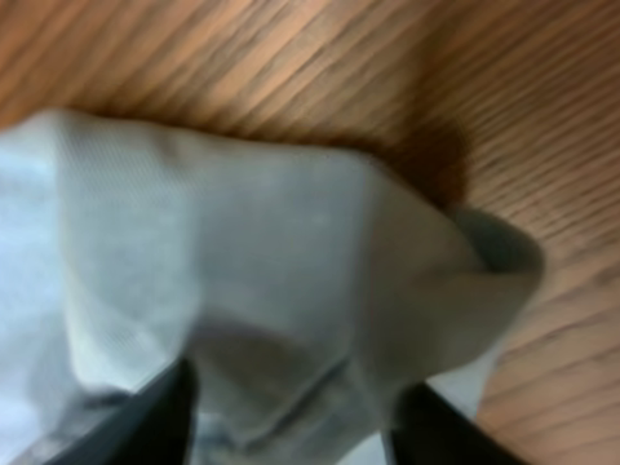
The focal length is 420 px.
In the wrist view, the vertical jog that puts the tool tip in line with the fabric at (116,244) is 2.3 cm up.
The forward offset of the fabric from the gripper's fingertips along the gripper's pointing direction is 2.4 cm.
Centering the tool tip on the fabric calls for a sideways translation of 4.3 cm left.
